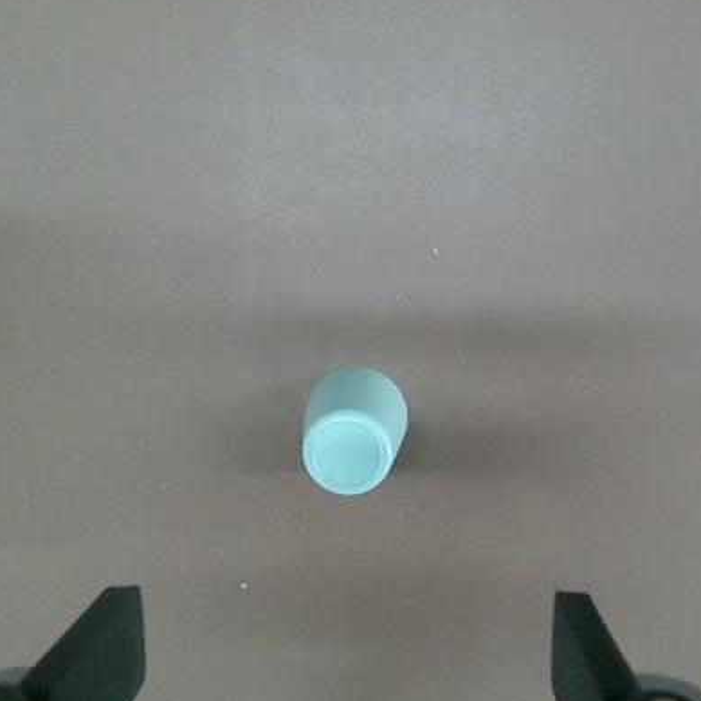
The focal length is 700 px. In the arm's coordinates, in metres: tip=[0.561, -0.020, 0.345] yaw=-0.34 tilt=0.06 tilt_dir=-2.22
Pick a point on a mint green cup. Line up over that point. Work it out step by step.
Mint green cup: pixel (357, 411)
Where the gripper would land: (389, 352)
Offset right in the picture ≈ -0.020 m
Offset up in the picture ≈ -0.023 m
Picture right, in the arm's axes = (cos(yaw), sin(yaw)) = (cos(-0.34), sin(-0.34)) = (0.943, -0.333)
Picture up, in the arm's axes = (-sin(yaw), cos(yaw)) = (0.333, 0.943)
Move = offset right × picture right + offset up × picture up = -0.020 × (0.943, -0.333) + (-0.023) × (0.333, 0.943) = (-0.027, -0.015) m
Target = tip + move = (0.561, -0.020) + (-0.027, -0.015) = (0.534, -0.035) m
Length of the move = √((-0.027)² + (-0.015)²) = 0.031 m
Lined up already (within 0.02 m)? 0.031 ≥ 0.02, so no
